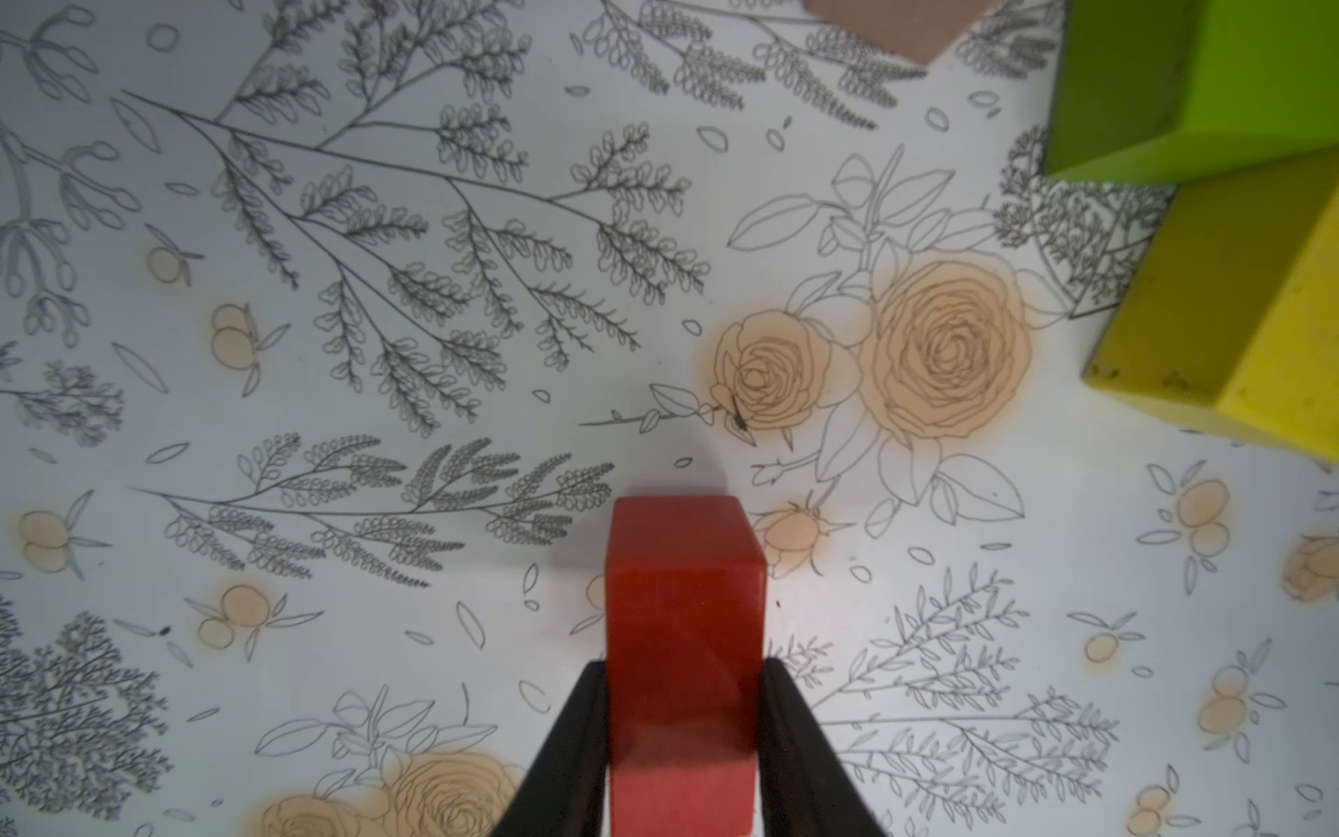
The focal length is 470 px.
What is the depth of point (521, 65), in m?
0.097
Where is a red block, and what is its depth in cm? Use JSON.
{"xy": [685, 565], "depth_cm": 8.2}
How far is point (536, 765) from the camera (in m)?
0.069
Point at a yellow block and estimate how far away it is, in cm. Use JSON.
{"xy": [1220, 344], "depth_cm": 8.7}
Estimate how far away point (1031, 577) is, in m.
0.121
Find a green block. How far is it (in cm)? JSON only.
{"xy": [1197, 88], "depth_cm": 7.4}
